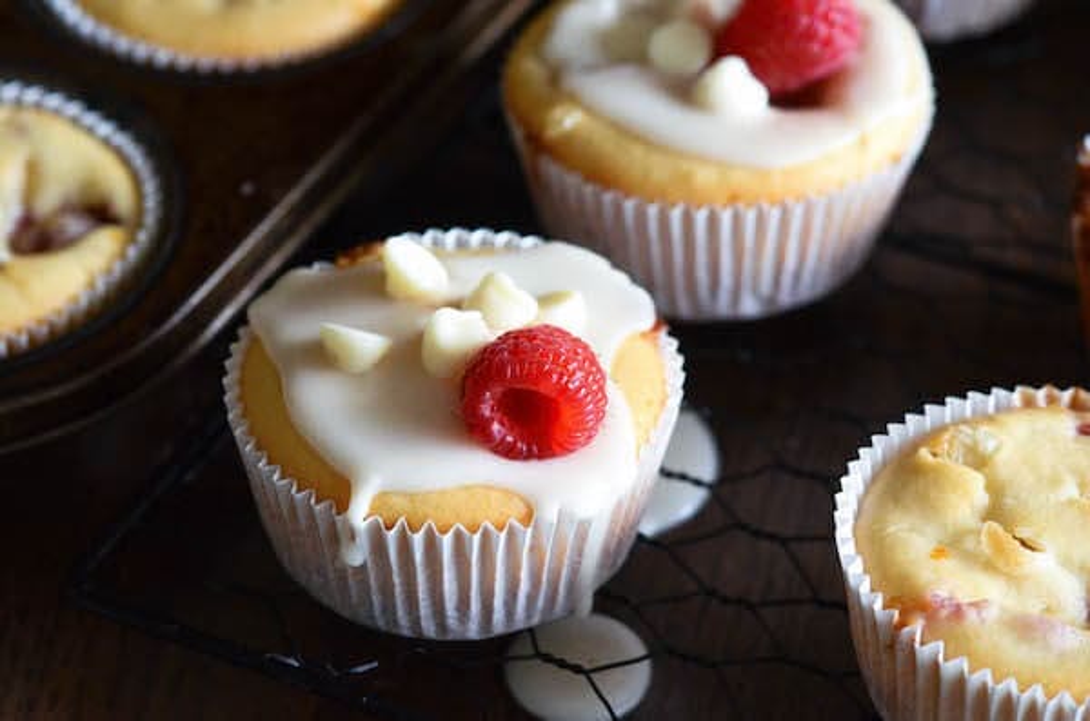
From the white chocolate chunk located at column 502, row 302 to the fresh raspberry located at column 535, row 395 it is 2 cm.
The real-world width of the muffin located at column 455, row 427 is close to 7 cm.
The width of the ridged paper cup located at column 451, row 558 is 6 cm.
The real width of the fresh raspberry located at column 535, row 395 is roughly 2 cm.
